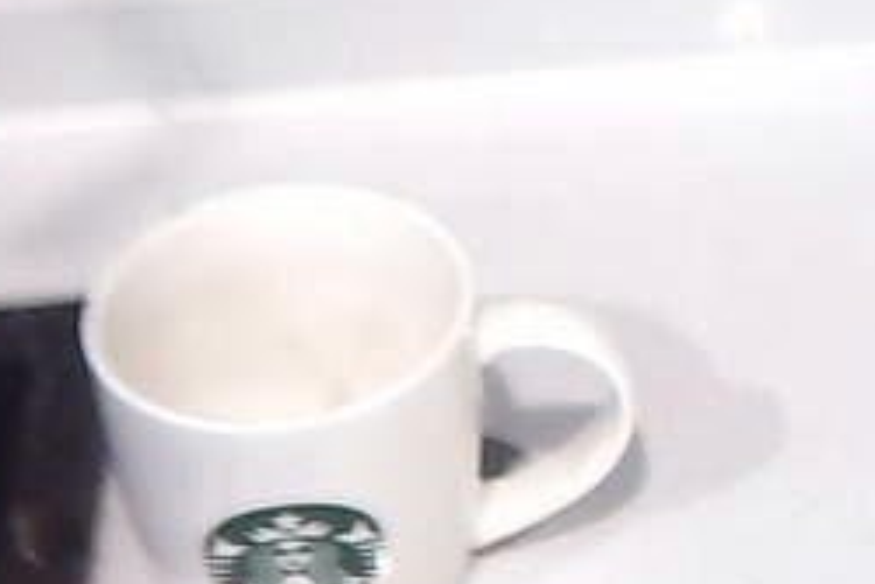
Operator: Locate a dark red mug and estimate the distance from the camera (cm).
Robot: Not in view.
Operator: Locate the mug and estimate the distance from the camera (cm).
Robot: (302, 428), 33.1cm
